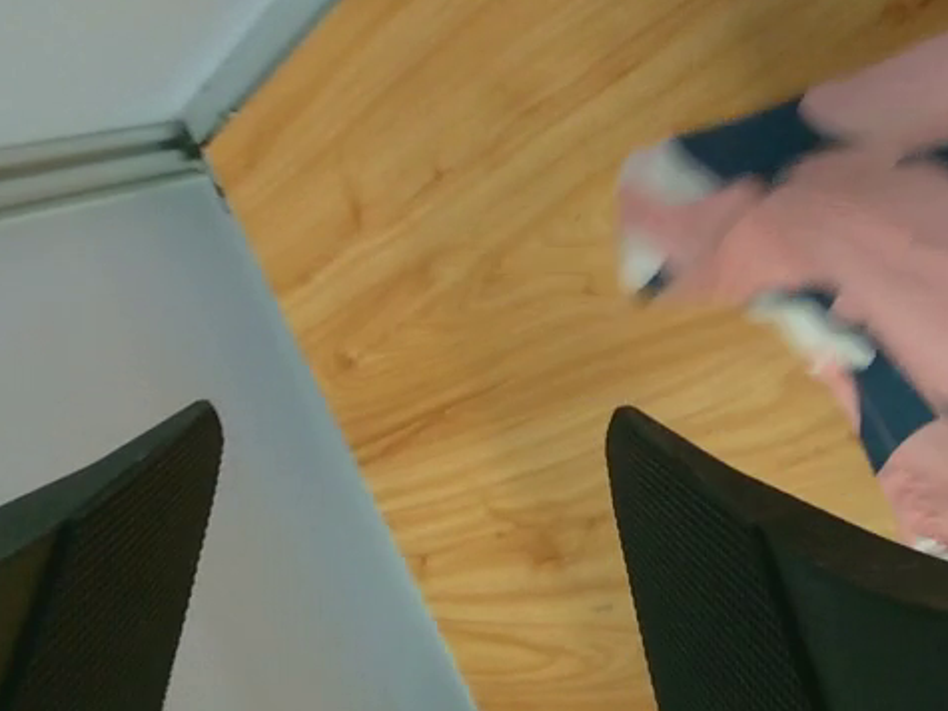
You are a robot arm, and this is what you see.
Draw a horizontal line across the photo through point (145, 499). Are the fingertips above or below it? above
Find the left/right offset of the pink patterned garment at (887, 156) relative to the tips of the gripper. right: 137 mm
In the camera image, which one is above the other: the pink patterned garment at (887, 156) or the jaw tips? the pink patterned garment at (887, 156)
